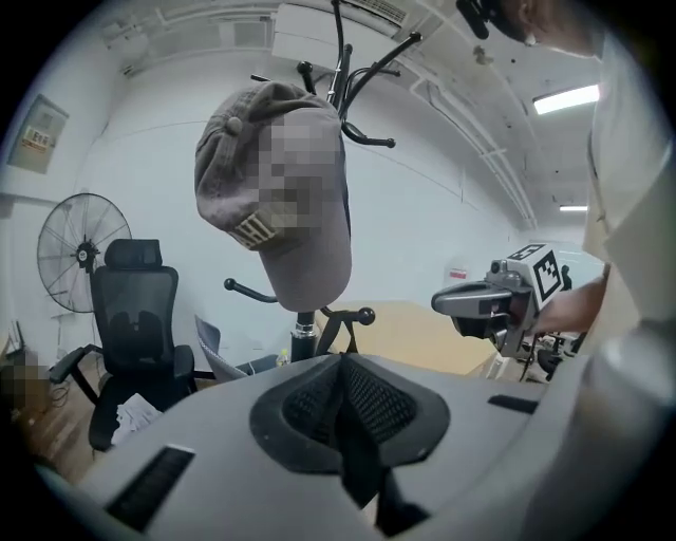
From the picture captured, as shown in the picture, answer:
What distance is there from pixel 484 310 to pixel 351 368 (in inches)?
7.77

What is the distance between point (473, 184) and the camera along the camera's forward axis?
73.50 inches

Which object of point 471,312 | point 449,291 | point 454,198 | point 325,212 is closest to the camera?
point 325,212

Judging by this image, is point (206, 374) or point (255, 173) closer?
point (255, 173)

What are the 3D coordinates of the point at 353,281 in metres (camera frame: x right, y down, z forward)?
(0.121, 0.082, 1.377)

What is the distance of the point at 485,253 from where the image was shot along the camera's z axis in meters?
2.177

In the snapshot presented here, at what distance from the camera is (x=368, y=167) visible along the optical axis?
127.4cm

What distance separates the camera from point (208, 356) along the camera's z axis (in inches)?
16.21

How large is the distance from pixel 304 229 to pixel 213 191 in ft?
0.267

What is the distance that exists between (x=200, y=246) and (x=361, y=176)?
4.567 ft

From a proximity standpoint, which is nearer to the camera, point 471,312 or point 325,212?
point 325,212

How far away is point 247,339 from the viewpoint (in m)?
1.111

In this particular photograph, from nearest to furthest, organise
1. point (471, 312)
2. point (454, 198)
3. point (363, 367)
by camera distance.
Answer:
point (363, 367) → point (471, 312) → point (454, 198)

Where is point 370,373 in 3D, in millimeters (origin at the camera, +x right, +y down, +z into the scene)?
(17, 56, 78)

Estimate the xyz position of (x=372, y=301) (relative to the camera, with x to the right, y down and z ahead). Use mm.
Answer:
(310, 278, 1469)

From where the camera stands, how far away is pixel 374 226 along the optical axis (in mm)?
1375

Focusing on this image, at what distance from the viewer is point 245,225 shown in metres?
0.107

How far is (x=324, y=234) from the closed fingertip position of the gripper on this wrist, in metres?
0.102

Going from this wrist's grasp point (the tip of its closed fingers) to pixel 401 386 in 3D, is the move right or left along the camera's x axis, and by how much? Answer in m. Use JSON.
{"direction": "right", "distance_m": 0.021}

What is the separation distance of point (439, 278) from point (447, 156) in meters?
1.636

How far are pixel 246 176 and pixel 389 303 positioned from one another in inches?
57.94

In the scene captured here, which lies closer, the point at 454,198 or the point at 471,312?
the point at 471,312

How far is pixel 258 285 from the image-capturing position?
1101mm

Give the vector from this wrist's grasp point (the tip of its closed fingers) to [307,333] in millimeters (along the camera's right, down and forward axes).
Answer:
(-64, 56, 162)

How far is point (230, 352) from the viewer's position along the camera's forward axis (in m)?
1.065

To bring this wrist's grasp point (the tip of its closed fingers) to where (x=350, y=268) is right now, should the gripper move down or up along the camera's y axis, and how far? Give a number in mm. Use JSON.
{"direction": "up", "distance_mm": 57}

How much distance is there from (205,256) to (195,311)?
0.420 m
